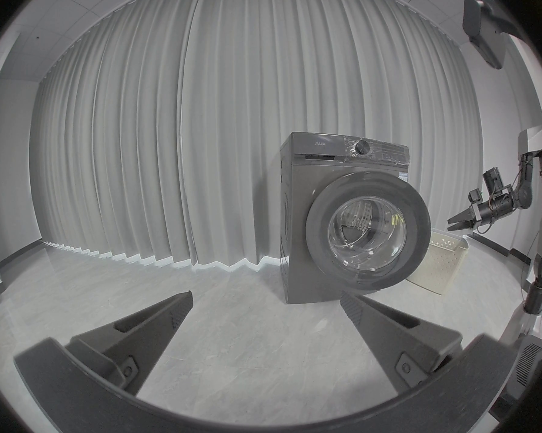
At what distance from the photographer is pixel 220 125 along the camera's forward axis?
85.5 cm

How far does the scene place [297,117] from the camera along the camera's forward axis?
0.925m

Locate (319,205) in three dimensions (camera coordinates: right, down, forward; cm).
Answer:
(19.3, -4.4, 60.8)

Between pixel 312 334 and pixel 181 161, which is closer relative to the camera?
pixel 312 334

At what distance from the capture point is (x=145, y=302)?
2.331ft

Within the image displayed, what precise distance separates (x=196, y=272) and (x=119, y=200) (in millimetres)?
891

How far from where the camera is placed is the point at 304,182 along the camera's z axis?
23.80 inches

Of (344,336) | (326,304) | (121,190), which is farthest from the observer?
(121,190)

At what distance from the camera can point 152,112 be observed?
0.808 meters

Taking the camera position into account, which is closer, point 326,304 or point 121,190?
point 326,304

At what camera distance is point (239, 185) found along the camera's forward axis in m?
0.996

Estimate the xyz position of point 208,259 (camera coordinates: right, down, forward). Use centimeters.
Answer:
(-47.8, 33.7, 113.9)

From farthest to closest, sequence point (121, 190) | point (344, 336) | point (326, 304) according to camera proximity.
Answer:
point (121, 190) > point (326, 304) > point (344, 336)

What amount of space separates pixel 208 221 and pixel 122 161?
2.769 feet

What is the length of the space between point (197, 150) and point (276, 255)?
3.098 feet

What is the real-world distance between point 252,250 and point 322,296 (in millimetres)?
580

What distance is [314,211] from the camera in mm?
611

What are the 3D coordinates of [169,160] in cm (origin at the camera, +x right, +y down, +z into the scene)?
(-69.1, -38.7, 91.5)

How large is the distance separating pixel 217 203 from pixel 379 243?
0.972m

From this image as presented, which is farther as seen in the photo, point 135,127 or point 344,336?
point 135,127

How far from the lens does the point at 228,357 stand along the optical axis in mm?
497

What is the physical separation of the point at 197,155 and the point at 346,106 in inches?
41.62

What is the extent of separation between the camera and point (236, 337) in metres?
0.594
